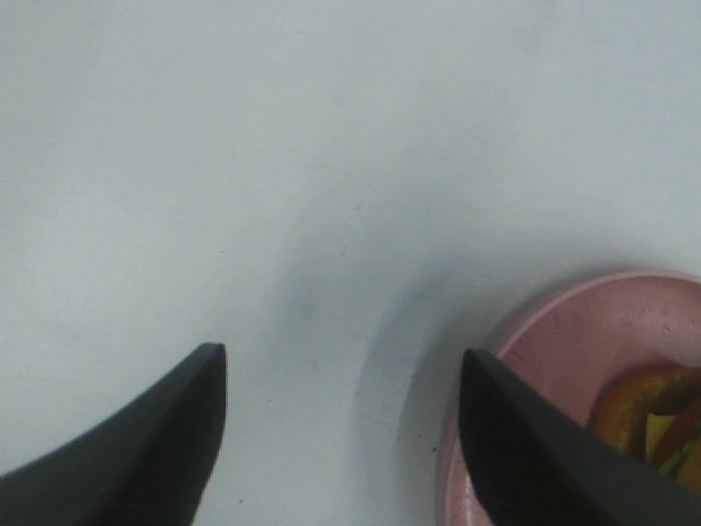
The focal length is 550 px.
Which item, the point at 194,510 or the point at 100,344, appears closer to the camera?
the point at 194,510

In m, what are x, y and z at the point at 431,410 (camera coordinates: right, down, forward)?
(0.037, 0.078, 0.257)

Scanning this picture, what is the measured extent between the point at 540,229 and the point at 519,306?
0.039 meters

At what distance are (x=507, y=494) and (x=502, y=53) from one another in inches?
8.73

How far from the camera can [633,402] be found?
26.0 cm

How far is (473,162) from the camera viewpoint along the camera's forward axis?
26.3 cm

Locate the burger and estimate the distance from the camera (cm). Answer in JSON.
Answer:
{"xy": [648, 409], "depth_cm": 25.5}

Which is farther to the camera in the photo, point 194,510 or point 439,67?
point 439,67

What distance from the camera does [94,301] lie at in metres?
0.230

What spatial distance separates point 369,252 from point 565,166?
109mm

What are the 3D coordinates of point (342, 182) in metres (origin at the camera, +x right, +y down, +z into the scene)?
(-0.004, -0.028, 0.250)

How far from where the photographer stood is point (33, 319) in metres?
0.227

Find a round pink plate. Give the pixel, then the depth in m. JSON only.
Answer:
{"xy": [559, 363], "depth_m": 0.262}

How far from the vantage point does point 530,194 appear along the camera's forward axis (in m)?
0.269

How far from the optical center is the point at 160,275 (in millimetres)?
235

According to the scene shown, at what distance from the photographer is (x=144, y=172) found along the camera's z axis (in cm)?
23.4

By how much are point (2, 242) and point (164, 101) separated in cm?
8.7

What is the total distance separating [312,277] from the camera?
0.812ft

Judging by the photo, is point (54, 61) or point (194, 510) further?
point (54, 61)
